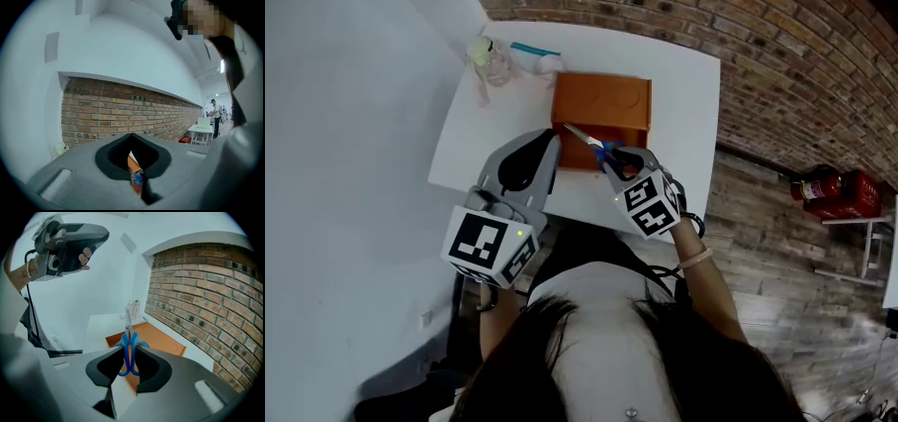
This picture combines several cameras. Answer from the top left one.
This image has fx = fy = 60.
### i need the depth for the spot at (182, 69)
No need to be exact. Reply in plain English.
Somewhere near 130 centimetres.

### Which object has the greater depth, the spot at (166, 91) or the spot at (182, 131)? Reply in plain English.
The more distant is the spot at (182, 131).

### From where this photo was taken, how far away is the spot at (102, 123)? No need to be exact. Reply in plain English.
53 centimetres or so.

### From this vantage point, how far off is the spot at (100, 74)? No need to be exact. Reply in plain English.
It's about 43 centimetres away.

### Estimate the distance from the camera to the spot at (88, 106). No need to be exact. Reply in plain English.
Maybe 49 centimetres.

